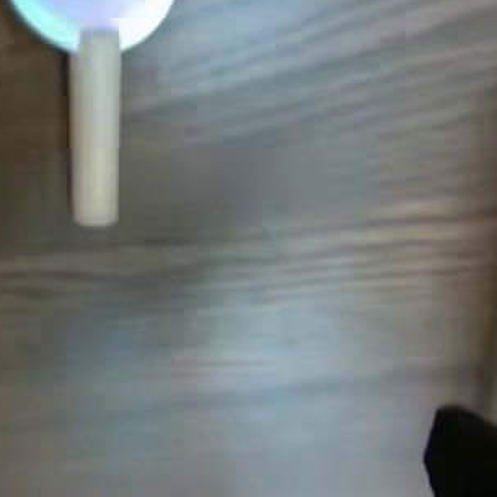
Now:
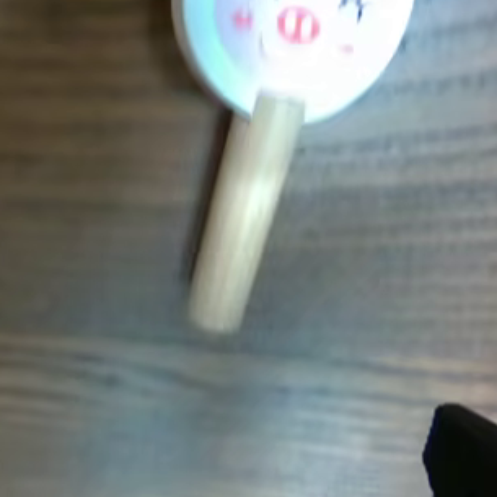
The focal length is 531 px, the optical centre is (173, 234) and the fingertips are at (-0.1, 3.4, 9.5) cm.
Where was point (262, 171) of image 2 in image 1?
[99, 93]
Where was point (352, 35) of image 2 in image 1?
out of view
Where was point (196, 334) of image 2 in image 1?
[88, 235]
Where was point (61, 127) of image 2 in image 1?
out of view
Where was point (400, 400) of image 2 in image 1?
[262, 260]
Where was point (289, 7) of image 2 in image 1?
out of view
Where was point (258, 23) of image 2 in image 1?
out of view
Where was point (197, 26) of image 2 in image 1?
out of view
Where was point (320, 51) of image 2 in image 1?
out of view
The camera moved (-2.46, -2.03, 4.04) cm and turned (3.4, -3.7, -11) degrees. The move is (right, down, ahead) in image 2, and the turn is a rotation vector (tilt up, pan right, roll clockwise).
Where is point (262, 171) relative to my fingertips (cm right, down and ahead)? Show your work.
Match in image 1: (99, 93)
Lens distortion: small
Without the rotation = (99, 93) rotated by (-3.4, 3.7, 11) degrees = (159, 119)
Shift in x = 159 − 262 = -103 px
Pixels from centre = 159 − 173 = -14 px
Depth = (focal length × move right − pixels from centre × move ahead) / shift = (531 × (-2.46) − (-14) × 4.04) / (-103) = (-1306.26 − (-56.56)) / (-103) = -1249.7 / (-103) = 12.1 cm
Right of the camera = (x − centre x) × depth / focal length = (262 − 173) × 12.1 / 531 = 2.0 cm
Down from the camera = (y − centre y) × depth / focal length = (171 − 234) × 12.1 / 531 = -1.4 cm
From the fingertips = (right, down, depth) − fingertips = (2.0, -1.4, 12.1) − (-0.1, 3.4, 9.5) = (2.1, -4.8, 2.6) cm
Is that point where the fingertips would close? no
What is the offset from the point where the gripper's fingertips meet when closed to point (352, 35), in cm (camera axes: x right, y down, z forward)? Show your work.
Match in image 1: out of view, so can't triangulate
Depth ≈ 11.2 cm
Right of the camera = (x − centre x) × depth / focal length = (352 − 173) × 11.2 / 531 = 3.8 cm
Down from the camera = (y − centre y) × depth / focal length = (35 − 234) × 11.2 / 531 = -4.2 cm
From the fingertips = (right, down, depth) − fingertips = (3.8, -4.2, 11.2) − (-0.1, 3.4, 9.5) = (3.9, -7.6, 1.7) cm
Is that point where the fingertips would close? no
